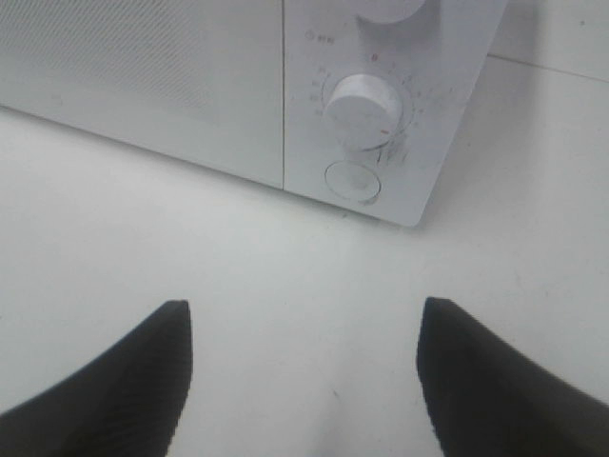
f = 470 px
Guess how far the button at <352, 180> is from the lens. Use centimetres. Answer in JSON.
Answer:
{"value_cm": 29.6}
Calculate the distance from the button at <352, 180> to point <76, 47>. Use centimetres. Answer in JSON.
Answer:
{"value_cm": 18.7}
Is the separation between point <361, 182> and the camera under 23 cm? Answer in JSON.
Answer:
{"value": false}
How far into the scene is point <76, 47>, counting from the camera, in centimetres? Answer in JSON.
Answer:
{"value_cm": 29.3}
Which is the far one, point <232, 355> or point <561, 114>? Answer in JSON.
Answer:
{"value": "point <561, 114>"}
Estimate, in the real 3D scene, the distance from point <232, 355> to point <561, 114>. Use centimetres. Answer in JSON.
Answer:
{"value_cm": 35.1}
